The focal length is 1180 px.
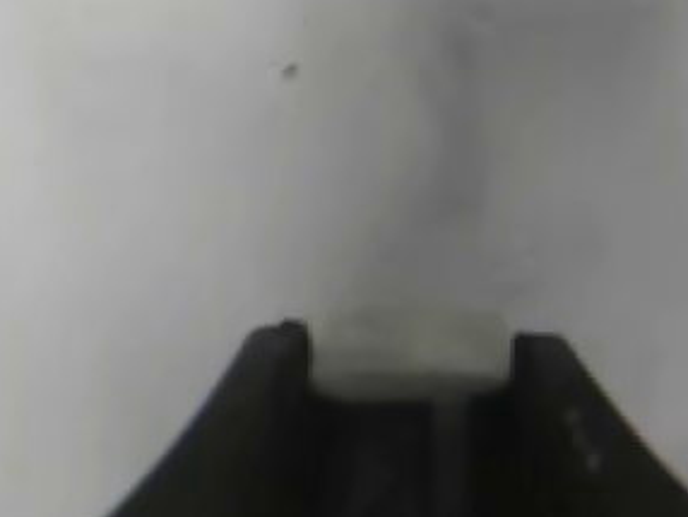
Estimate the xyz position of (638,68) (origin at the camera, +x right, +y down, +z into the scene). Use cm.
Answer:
(4.9, -3.1, 19.3)

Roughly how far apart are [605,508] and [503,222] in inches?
4.65

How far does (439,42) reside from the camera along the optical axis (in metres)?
0.19

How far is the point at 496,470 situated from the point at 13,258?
0.374 ft

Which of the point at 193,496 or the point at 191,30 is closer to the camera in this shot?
the point at 193,496

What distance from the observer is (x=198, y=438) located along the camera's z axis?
98 mm

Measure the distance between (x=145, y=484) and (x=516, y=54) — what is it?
119mm

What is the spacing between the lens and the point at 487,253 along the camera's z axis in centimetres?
20.4

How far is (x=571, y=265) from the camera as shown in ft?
0.68

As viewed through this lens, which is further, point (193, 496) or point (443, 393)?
point (443, 393)

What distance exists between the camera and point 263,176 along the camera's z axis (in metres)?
0.20

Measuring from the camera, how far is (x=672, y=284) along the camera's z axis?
20.8cm

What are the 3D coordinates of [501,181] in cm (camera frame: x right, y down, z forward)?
(2.7, -1.3, 20.0)

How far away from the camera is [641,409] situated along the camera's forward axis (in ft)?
0.71

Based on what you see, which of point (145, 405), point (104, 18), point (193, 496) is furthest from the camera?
point (145, 405)

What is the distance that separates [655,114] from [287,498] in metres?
0.12

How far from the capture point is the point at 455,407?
0.363 feet

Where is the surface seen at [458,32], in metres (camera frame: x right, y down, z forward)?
(0.019, -0.037, 0.190)

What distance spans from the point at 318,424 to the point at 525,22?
10.0 cm

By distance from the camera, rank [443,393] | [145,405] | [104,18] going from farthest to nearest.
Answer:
1. [145,405]
2. [104,18]
3. [443,393]

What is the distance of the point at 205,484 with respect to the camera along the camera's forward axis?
0.09 m

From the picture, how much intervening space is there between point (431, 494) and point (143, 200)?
0.328 feet
